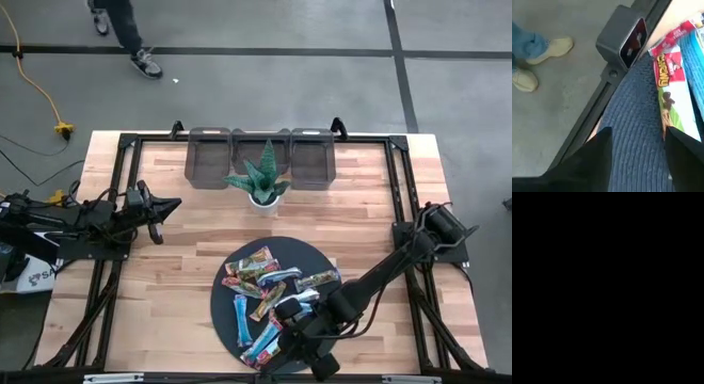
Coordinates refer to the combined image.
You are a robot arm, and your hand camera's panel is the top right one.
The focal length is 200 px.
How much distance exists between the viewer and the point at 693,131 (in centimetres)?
17.0

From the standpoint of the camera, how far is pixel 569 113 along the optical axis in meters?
1.105

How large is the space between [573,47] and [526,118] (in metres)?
0.496

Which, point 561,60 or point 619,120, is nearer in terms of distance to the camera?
point 619,120

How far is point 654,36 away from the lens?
217mm

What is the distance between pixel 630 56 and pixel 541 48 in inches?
40.44

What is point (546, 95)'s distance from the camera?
1.159 meters

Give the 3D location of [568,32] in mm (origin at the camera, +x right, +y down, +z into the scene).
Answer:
(-233, -380, 1200)

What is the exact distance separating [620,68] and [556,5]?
122.2cm

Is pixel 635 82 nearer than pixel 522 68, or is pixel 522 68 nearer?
pixel 635 82

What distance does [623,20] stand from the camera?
6.71 inches

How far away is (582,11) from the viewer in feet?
3.951

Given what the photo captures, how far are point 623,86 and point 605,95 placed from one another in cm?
2.2

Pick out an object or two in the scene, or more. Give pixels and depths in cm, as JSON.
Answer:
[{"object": "green-and-white bar", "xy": [671, 93], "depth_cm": 17.5}]

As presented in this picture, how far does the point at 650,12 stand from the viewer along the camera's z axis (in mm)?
220

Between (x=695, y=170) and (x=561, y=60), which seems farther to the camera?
(x=561, y=60)

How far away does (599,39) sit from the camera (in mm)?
173

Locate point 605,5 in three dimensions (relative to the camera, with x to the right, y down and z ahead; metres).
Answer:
(-0.014, -0.531, 1.178)
